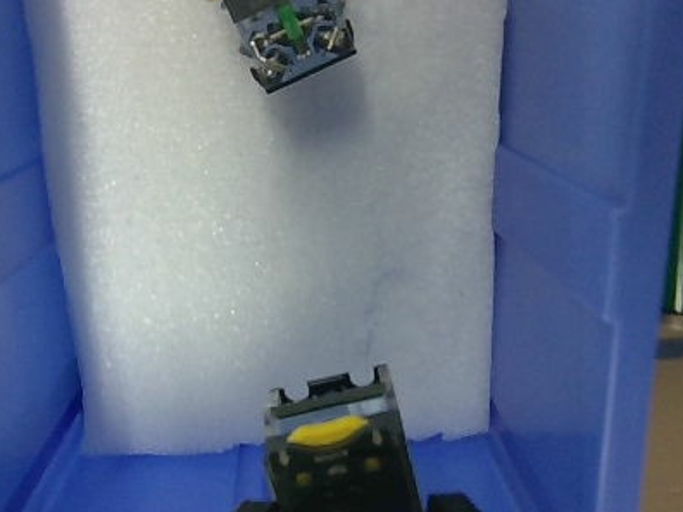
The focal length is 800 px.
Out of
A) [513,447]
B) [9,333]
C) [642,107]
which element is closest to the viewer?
[642,107]

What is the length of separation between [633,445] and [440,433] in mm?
124

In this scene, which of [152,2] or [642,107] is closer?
[642,107]

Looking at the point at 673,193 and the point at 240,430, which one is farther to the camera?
the point at 240,430

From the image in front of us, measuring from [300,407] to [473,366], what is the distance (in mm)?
152

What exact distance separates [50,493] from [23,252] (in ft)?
0.308

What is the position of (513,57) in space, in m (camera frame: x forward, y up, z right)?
(0.280, 0.068, 0.059)

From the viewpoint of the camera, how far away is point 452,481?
30.5 centimetres

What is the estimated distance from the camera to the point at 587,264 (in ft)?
0.704

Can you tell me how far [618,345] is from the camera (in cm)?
20.4

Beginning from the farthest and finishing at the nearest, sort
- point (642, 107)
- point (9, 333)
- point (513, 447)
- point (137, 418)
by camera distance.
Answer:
point (137, 418), point (513, 447), point (9, 333), point (642, 107)

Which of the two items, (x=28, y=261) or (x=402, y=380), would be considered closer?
(x=28, y=261)

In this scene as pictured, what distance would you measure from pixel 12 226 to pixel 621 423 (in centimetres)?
19.8

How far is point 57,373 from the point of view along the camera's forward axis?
305 millimetres

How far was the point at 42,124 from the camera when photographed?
287mm

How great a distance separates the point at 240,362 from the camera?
31.6cm

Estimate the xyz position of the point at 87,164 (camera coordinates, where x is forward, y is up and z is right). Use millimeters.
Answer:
(291, 34, -94)

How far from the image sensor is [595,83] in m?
0.211

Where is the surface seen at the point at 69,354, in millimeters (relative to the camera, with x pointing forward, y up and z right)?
(317, -40, -110)

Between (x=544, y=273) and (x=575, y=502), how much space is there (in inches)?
2.66

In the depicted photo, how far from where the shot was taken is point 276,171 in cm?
29.7

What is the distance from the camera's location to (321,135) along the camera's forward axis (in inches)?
11.59

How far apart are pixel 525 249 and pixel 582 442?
0.069 m
